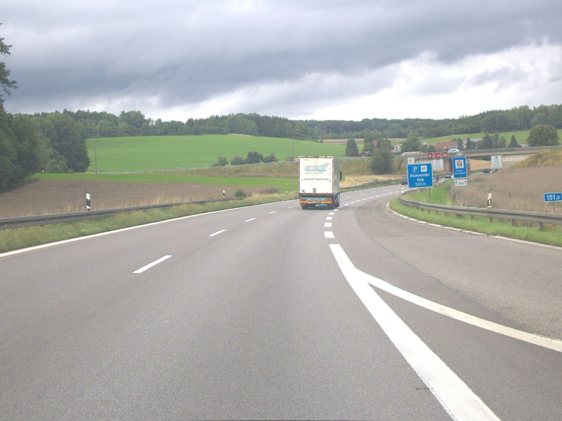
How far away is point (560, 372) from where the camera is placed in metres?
10.2

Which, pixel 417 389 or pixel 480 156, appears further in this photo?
pixel 480 156

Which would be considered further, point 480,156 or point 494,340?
point 480,156

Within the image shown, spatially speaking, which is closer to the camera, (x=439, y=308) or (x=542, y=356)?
(x=542, y=356)

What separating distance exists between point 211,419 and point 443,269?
15.6 metres

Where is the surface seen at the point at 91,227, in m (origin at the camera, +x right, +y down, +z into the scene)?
(-6.29, 0.55, 40.01)

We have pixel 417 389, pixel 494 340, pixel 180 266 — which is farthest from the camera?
pixel 180 266

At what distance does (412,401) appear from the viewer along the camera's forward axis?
8.80m

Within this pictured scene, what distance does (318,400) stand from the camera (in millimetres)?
8819

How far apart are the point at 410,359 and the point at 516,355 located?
3.55 feet

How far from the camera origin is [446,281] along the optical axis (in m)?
20.1

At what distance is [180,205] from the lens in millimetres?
64120

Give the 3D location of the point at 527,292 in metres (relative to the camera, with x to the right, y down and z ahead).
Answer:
(3.70, 1.22, 18.05)

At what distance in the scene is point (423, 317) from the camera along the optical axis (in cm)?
1468

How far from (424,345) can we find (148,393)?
3.85m

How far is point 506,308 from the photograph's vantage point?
15622mm

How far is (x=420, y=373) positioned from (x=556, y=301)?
708 centimetres

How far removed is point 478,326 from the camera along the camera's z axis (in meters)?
13.8

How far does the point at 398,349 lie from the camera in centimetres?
1172

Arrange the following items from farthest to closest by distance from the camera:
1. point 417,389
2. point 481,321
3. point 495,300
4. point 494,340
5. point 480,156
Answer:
point 480,156, point 495,300, point 481,321, point 494,340, point 417,389

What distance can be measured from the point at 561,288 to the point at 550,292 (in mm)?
719

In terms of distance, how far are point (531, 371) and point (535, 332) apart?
3032mm

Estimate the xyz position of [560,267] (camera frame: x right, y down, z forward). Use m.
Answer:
(5.47, 1.11, 23.59)
